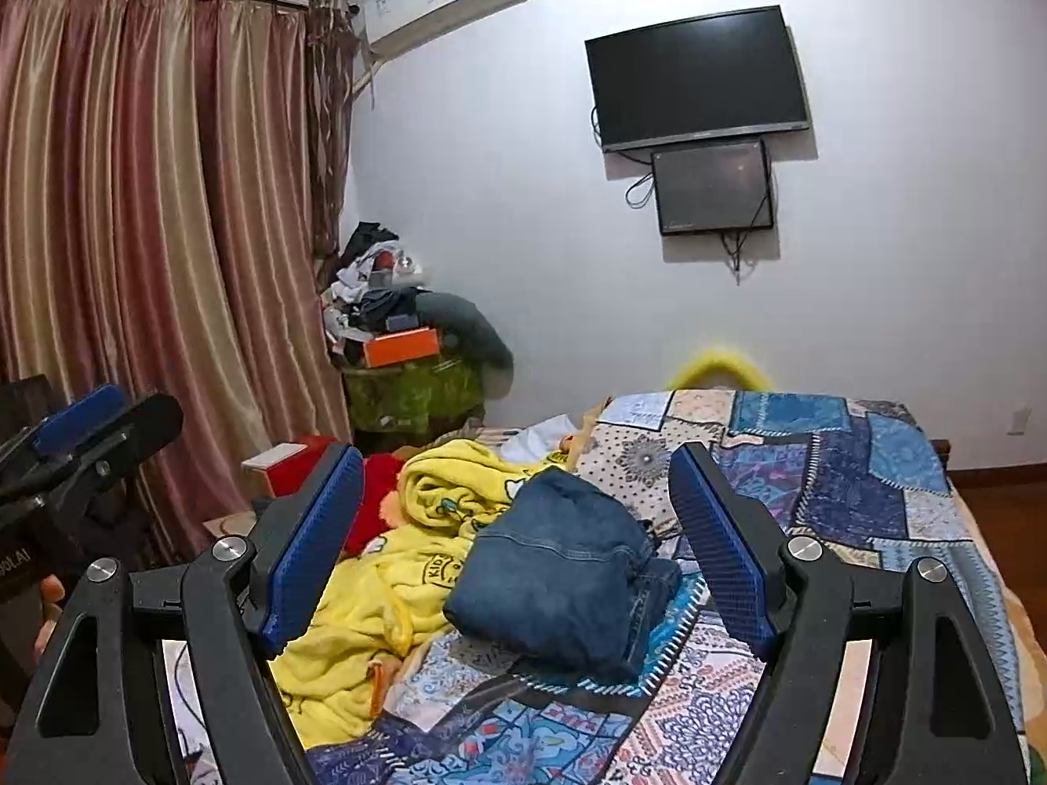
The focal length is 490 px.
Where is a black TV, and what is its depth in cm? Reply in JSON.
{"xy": [717, 75], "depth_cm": 132.9}
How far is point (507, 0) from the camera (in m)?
1.71
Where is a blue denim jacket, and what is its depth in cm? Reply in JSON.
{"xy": [565, 582], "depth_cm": 49.8}
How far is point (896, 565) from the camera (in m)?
0.46
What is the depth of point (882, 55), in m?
1.05
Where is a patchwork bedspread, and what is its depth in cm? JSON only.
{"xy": [481, 737], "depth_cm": 37.7}
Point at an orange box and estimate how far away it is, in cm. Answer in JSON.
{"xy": [394, 348], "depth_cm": 171.9}
